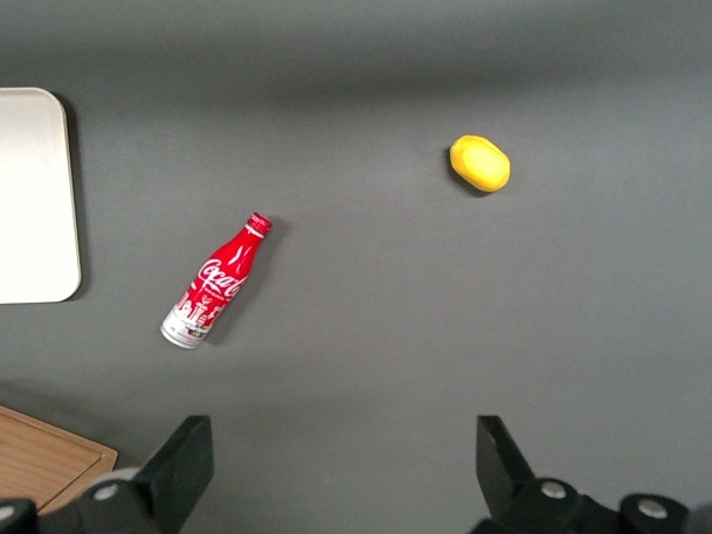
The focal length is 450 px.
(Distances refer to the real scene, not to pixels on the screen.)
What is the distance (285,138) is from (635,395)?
0.599 metres

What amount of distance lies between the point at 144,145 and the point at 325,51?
0.858 ft

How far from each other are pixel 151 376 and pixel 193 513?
0.675ft

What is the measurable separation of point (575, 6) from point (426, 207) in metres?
0.319

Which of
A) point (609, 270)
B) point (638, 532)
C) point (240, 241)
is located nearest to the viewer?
point (638, 532)

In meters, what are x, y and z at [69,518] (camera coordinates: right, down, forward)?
(-0.060, 0.053, 0.095)

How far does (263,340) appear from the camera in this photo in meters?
0.609

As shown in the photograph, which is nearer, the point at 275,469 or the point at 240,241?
the point at 240,241

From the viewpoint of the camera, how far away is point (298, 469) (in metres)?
0.629

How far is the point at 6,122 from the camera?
581mm

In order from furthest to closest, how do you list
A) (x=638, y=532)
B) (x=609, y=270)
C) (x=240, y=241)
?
1. (x=609, y=270)
2. (x=240, y=241)
3. (x=638, y=532)

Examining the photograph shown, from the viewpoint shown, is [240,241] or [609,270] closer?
[240,241]

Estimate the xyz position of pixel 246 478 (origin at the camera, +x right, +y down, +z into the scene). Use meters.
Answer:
(-0.154, 0.297, 0.630)

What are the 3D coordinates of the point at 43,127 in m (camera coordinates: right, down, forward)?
(-0.399, -0.178, 0.582)

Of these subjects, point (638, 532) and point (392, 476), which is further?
point (392, 476)

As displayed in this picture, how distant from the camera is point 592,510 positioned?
0.094 m

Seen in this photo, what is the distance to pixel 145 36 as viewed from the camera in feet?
1.865

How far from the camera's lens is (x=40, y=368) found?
2.025ft

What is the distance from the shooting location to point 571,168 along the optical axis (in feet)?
1.925

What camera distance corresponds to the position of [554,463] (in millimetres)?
631

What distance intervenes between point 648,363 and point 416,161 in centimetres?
43.1

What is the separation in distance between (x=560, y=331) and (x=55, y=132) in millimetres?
716

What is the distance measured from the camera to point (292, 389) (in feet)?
2.023
